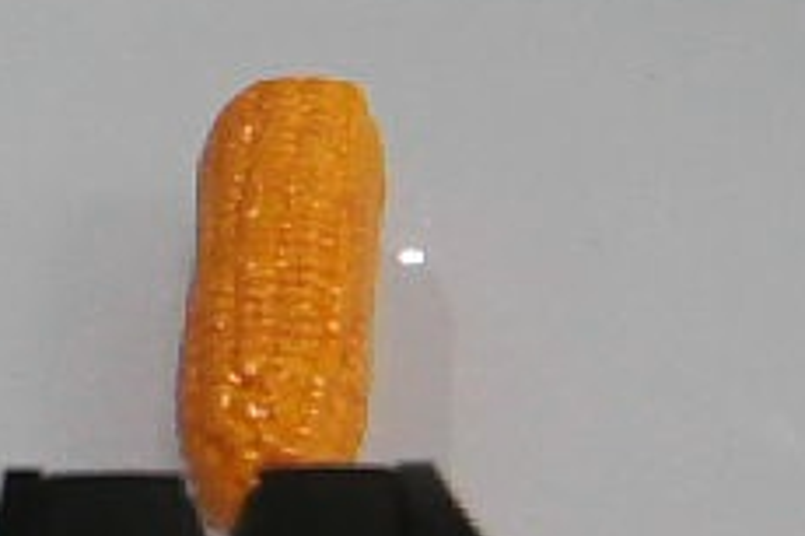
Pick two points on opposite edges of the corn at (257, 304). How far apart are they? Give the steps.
Physical span ≈ 4.0 cm
Edges: (186, 297), (377, 316)
Span in pixels = √((377 - 186)² + (316 - 297)²) = 192 px
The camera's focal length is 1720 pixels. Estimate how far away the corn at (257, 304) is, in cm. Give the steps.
Depth = focal length × physical span / span in pixels = 1720 × 4.0 / 192 = 35.8 cm
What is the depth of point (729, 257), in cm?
41.0
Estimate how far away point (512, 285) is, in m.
0.408
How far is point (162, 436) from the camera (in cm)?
37.4
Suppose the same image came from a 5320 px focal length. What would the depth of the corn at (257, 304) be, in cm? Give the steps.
Depth = focal length × physical span / span in pixels = 5320 × 4.0 / 192 = 110.8 cm
